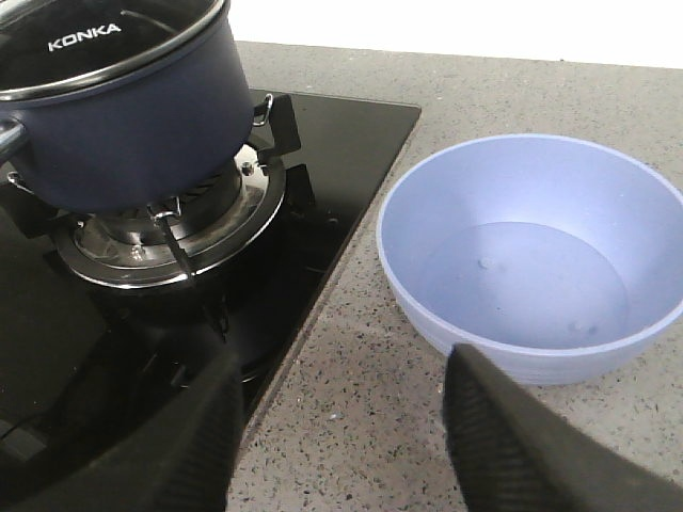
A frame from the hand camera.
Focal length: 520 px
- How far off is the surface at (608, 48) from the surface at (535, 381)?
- ~38 centimeters
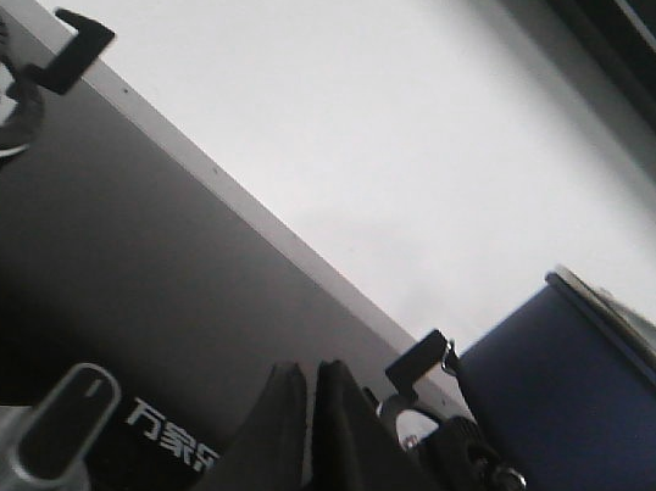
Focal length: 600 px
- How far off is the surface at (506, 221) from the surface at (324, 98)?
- ~22 centimeters
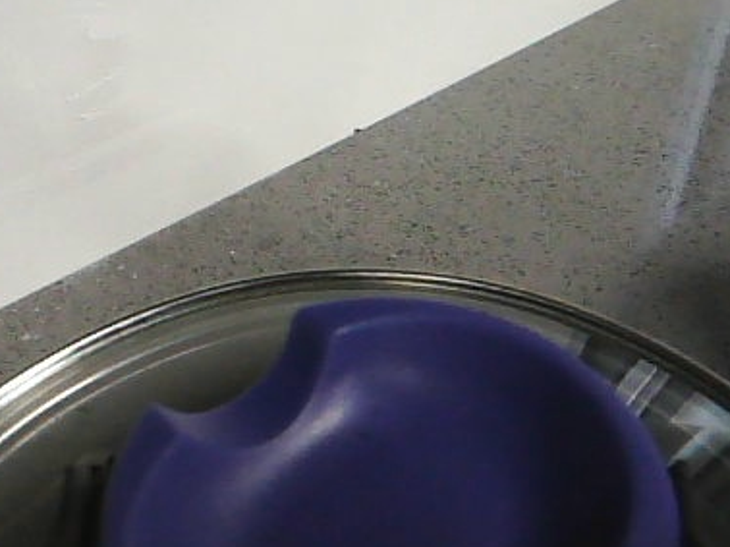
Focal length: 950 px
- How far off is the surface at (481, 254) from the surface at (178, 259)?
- ~14 centimeters
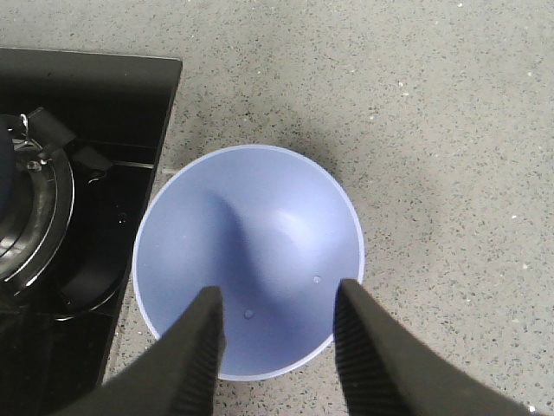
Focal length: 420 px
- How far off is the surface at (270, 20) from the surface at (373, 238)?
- ~23 centimeters
